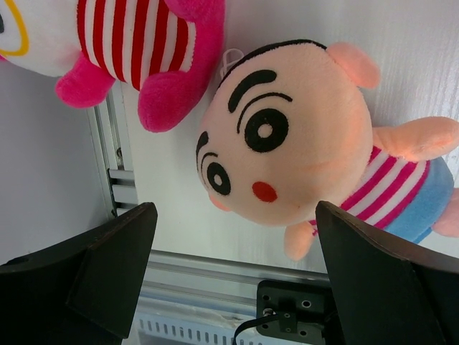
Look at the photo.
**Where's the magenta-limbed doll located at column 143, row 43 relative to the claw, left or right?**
left

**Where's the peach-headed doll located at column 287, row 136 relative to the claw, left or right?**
right

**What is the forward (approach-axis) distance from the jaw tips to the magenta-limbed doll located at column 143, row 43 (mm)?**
90

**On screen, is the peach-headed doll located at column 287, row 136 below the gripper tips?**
no

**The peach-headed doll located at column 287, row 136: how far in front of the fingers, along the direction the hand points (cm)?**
1.8

